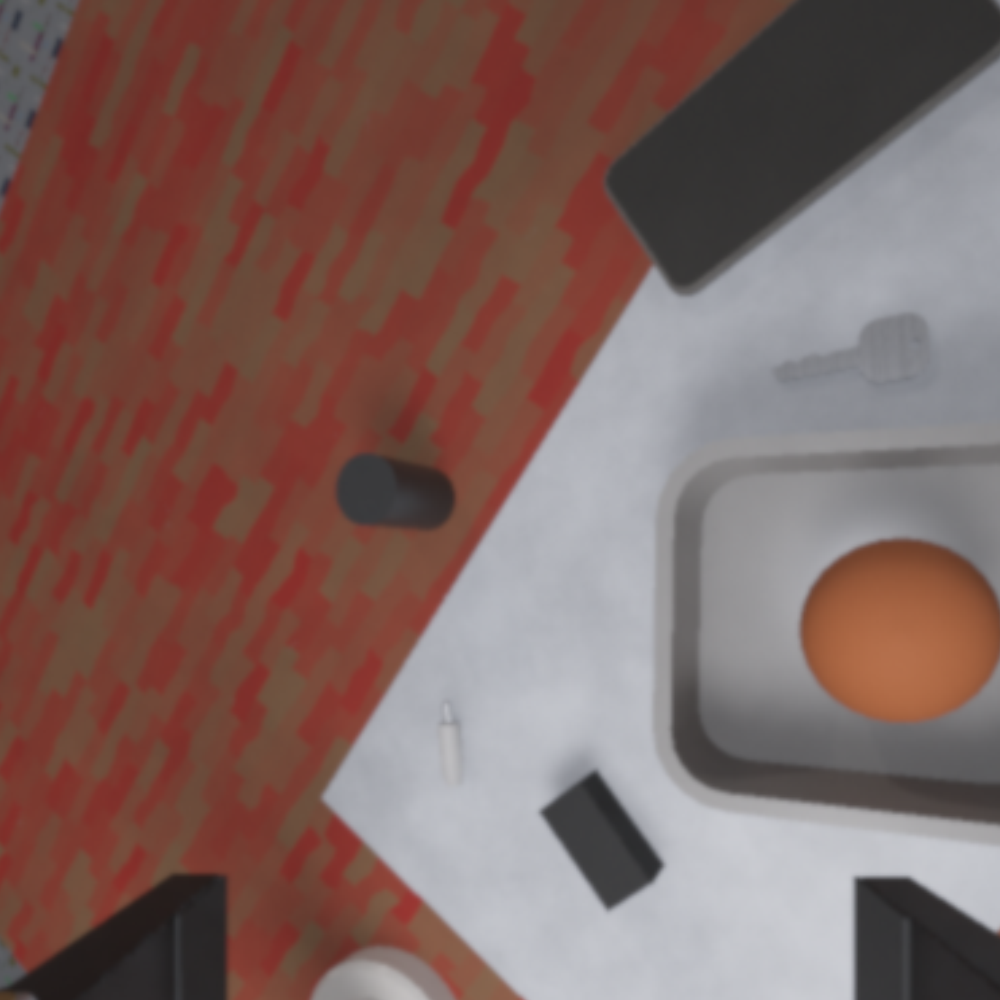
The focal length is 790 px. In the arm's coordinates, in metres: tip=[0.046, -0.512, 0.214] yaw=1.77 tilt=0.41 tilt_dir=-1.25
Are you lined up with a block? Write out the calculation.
Block: pixel (602, 839)
Where the gripper would land: (736, 714)
Offset right in the picture ≈ -0.053 m
Offset up in the picture ≈ -0.057 m
Picture right, in the arm's axes = (cos(yaw), sin(yaw)) = (cos(1.77), sin(1.77)) = (-0.198, 0.980)
Picture up, in the arm's axes = (-sin(yaw), cos(yaw)) = (-0.980, -0.198)
Move = offset right × picture right + offset up × picture up = -0.053 × (-0.198, 0.980) + (-0.057) × (-0.980, -0.198) = (0.066, -0.041) m
New position = tip + move = (0.046, -0.512) + (0.066, -0.041) = (0.112, -0.553) m
Length of the move = √(0.066² + (-0.041)²) = 0.078 m
Lined up (within 0.02 m)? 0.078 ≥ 0.02, so no
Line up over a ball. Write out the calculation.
Ball: pixel (901, 629)
Where the gripper would land: (736, 714)
Offset right in the picture ≈ 0.061 m
Offset up in the picture ≈ 0.044 m
Picture right, in the arm's axes = (cos(yaw), sin(yaw)) = (cos(1.77), sin(1.77)) = (-0.198, 0.980)
Picture up, in the arm's axes = (-sin(yaw), cos(yaw)) = (-0.980, -0.198)
Move = offset right × picture right + offset up × picture up = 0.061 × (-0.198, 0.980) + 0.044 × (-0.980, -0.198) = (-0.055, 0.051) m
New position = tip + move = (0.046, -0.512) + (-0.055, 0.051) = (-0.009, -0.461) m
Length of the move = √((-0.055)² + 0.051²) = 0.075 m
Lined up already (within 0.02 m)? 0.075 ≥ 0.02, so no
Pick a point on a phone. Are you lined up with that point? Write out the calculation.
Phone: pixel (801, 111)
Where the gripper would land: (736, 714)
Offset right in the picture ≈ 0.022 m
Offset up in the picture ≈ 0.245 m
Picture right, in the arm's axes = (cos(yaw), sin(yaw)) = (cos(1.77), sin(1.77)) = (-0.198, 0.980)
Picture up, in the arm's axes = (-sin(yaw), cos(yaw)) = (-0.980, -0.198)
Move = offset right × picture right + offset up × picture up = 0.022 × (-0.198, 0.980) + 0.245 × (-0.980, -0.198) = (-0.244, -0.027) m
New position = tip + move = (0.046, -0.512) + (-0.244, -0.027) = (-0.198, -0.539) m
Length of the move = √((-0.244)² + (-0.027)²) = 0.245 m
Lined up (within 0.02 m)? 0.245 ≥ 0.02, so no
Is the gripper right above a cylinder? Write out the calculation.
Cylinder: pixel (394, 494)
Where the gripper would land: (736, 714)
Offset right in the picture ≈ -0.141 m
Offset up in the picture ≈ 0.095 m
Picture right, in the arm's axes = (cos(yaw), sin(yaw)) = (cos(1.77), sin(1.77)) = (-0.198, 0.980)
Picture up, in the arm's axes = (-sin(yaw), cos(yaw)) = (-0.980, -0.198)
Move = offset right × picture right + offset up × picture up = -0.141 × (-0.198, 0.980) + 0.095 × (-0.980, -0.198) = (-0.065, -0.157) m
New position = tip + move = (0.046, -0.512) + (-0.065, -0.157) = (-0.019, -0.669) m
Length of the move = √((-0.065)² + (-0.157)²) = 0.170 m
Lined up (within 0.02 m)? 0.170 ≥ 0.02, so no
